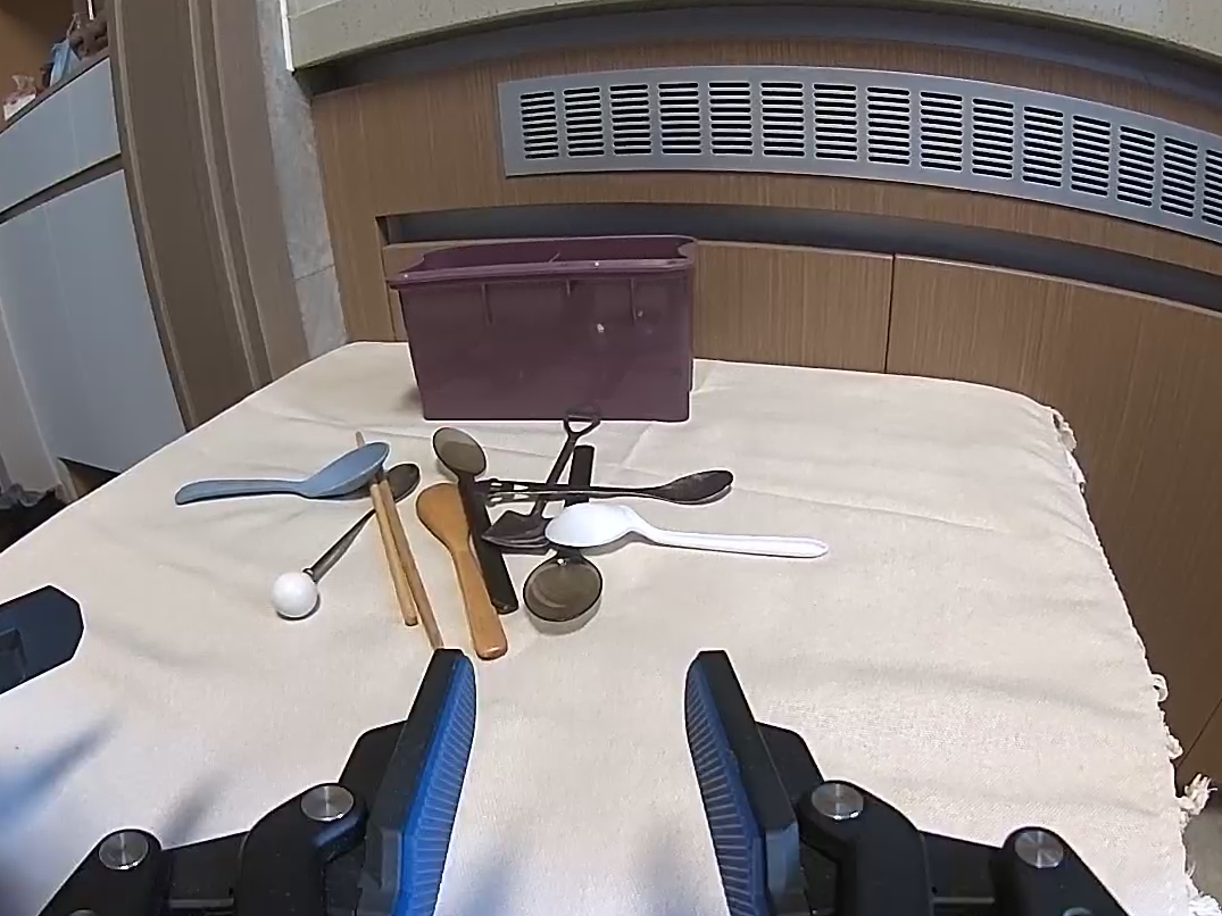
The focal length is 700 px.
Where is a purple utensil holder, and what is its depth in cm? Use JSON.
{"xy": [546, 327], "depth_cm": 41.7}
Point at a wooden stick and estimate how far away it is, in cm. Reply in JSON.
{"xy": [382, 486], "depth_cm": 38.1}
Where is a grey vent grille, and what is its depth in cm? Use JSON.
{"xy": [817, 122], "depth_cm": 41.4}
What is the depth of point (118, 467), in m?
1.310
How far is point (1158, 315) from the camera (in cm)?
36.6
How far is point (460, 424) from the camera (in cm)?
45.9
